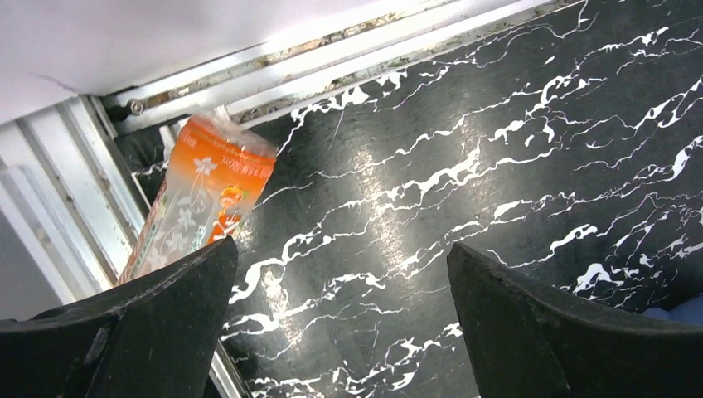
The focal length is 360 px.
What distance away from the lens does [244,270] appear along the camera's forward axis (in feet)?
0.999

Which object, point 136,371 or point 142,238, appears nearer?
point 136,371

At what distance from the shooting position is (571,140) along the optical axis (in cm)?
32.5

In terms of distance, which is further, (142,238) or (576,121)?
(576,121)

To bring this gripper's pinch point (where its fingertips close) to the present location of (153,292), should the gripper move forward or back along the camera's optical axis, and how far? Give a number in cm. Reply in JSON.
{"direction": "back", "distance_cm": 6.1}

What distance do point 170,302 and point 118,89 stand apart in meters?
0.257

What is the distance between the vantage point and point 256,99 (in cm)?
29.6

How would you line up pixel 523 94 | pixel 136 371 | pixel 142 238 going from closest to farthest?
pixel 136 371
pixel 142 238
pixel 523 94

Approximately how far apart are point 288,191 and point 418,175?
112 mm

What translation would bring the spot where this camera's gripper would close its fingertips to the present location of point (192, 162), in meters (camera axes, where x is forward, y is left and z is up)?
(0.069, 0.091, 0.043)

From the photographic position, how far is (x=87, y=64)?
20.0 centimetres

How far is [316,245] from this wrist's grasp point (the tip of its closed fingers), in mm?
163

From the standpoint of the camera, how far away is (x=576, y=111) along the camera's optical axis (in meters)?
0.319

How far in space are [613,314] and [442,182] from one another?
246 mm

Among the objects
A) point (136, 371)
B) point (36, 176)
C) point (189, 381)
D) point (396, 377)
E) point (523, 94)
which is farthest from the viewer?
point (396, 377)

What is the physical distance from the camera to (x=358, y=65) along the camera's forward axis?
0.297 m

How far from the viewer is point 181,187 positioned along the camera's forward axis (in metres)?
0.222

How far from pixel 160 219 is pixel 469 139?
9.81 inches

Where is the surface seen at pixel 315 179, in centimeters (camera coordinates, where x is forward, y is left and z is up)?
(29.7, 2.5, 1.9)

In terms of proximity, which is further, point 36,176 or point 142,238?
point 36,176

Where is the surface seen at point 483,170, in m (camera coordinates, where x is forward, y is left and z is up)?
(0.319, -0.123, 0.029)

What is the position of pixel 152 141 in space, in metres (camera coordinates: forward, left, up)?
(0.282, 0.152, 0.048)

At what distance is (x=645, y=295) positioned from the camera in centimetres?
38.0

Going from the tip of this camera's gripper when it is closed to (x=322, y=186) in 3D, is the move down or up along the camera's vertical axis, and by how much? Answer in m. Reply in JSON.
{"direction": "up", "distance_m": 0.032}

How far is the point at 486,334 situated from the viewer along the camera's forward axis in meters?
0.106

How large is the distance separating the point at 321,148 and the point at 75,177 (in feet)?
0.620

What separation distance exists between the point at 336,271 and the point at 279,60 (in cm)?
19.3
